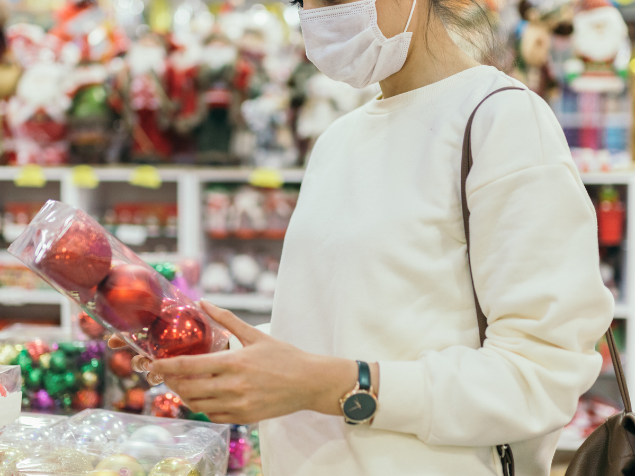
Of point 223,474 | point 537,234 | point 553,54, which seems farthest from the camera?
point 553,54

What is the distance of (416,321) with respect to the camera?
87 centimetres

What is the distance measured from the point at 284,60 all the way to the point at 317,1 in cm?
227

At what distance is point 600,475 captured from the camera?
915mm

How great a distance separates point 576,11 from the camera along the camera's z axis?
3.45 m

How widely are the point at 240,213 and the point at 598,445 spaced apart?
2.41m

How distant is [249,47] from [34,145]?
39.5 inches

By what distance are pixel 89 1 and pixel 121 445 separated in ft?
12.7

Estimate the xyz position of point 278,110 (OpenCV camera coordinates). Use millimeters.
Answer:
(-156, -514, 3063)

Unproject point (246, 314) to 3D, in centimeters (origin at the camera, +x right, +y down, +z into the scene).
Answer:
(-32, 34, 347)

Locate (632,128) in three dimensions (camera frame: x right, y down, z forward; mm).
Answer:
(1410, -491, 3463)

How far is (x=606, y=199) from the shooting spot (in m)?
2.97

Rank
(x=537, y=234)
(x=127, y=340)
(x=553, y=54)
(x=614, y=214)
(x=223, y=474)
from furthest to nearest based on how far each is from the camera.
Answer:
(x=553, y=54), (x=614, y=214), (x=223, y=474), (x=127, y=340), (x=537, y=234)

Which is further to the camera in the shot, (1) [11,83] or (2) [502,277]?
(1) [11,83]

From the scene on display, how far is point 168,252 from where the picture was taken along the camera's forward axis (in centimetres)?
341

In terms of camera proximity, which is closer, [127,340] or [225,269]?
[127,340]

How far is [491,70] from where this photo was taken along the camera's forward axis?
36.2 inches

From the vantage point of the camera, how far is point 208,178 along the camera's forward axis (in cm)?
315

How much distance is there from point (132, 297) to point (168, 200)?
9.06 ft

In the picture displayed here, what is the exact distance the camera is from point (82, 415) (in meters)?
1.11

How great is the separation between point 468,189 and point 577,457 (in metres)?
0.36

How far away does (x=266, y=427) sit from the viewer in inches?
39.7

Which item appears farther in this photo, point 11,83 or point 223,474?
point 11,83
